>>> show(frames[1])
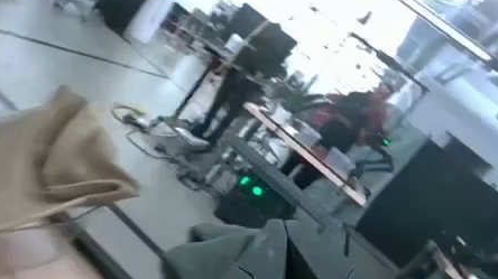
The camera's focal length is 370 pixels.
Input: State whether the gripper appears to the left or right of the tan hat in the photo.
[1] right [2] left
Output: [1] right
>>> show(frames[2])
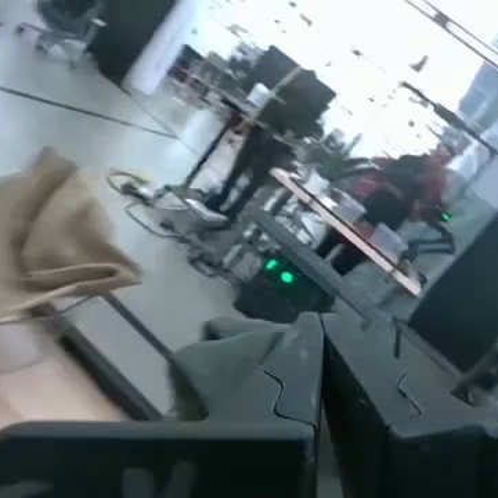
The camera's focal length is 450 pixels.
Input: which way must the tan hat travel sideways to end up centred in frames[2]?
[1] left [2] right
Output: [2] right
